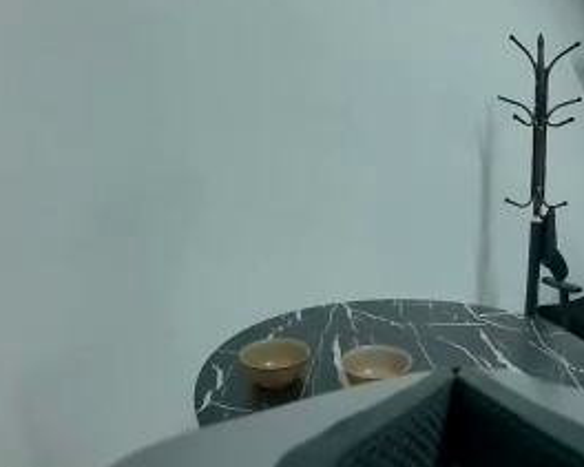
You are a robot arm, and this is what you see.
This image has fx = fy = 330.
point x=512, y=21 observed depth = 49.9 in
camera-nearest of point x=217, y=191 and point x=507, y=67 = point x=217, y=191
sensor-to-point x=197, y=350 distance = 45.0 in
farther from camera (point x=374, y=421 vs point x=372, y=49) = point x=372, y=49
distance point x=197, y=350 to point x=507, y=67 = 71.2 in
